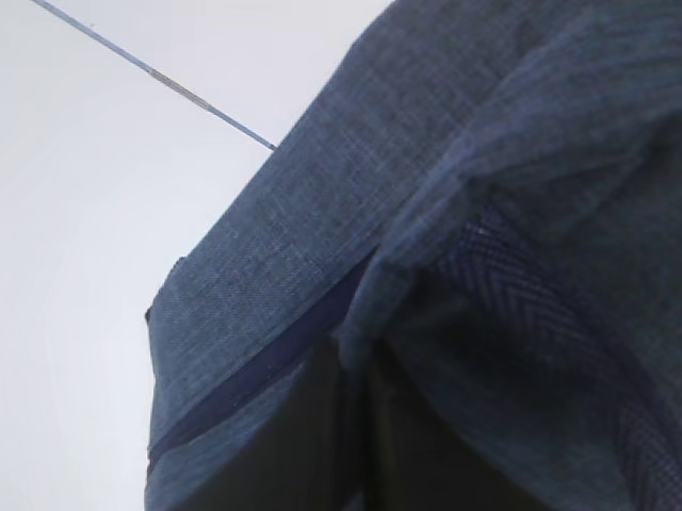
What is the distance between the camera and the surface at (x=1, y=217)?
29.9 centimeters
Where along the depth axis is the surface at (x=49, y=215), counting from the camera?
30.9 centimeters
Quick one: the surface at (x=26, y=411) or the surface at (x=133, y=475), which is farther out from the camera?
the surface at (x=133, y=475)
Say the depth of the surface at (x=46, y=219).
30.9 centimeters
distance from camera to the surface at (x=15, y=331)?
32.4 centimeters
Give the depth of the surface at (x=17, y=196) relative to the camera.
30.0 centimeters
